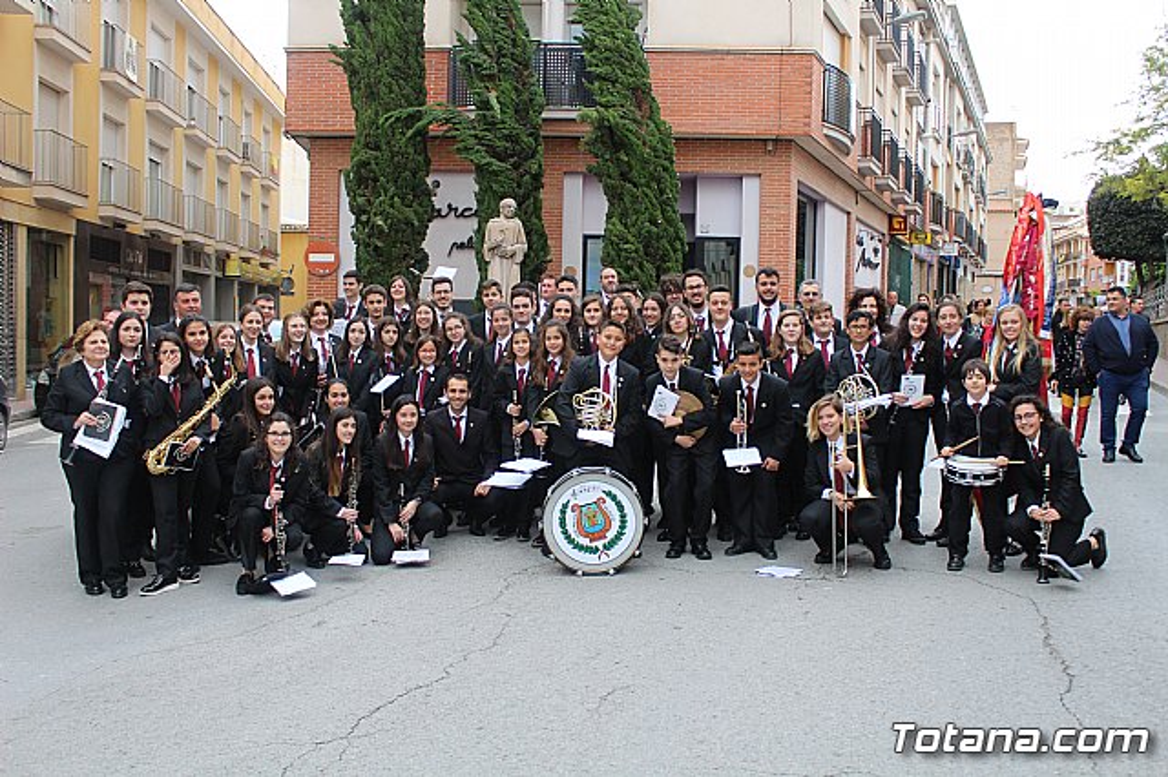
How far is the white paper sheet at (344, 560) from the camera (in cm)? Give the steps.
Edges: (328, 558), (365, 560)
Physical size ~ 25.4 cm
Apparent size = sqrt((365 - 328)**2 + (560 - 558)**2) = 37 px
Focal length ~ 1240 px
Distance from the camera = focal length * physical size / apparent size = 1240 * 25.4 / 37 = 851.2 cm
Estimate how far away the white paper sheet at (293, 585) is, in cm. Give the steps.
Edges: (274, 589), (314, 579)
Physical size ~ 25.8 cm
Apparent size = sqrt((314 - 274)**2 + (589 - 579)**2) = 41 px
Distance from the camera = focal length * physical size / apparent size = 1240 * 25.8 / 41 = 780.3 cm
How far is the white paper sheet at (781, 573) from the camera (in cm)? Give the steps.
Edges: (755, 570), (801, 574)
Physical size ~ 30.9 cm
Apparent size = sqrt((801 - 755)**2 + (574 - 570)**2) = 46 px
Distance from the camera = focal length * physical size / apparent size = 1240 * 30.9 / 46 = 833.0 cm
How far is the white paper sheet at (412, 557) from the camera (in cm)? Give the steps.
Edges: (391, 557), (430, 557)
Physical size ~ 27.0 cm
Apparent size = 430 - 391 = 39 px
Distance from the camera = focal length * physical size / apparent size = 1240 * 27.0 / 39 = 858.5 cm
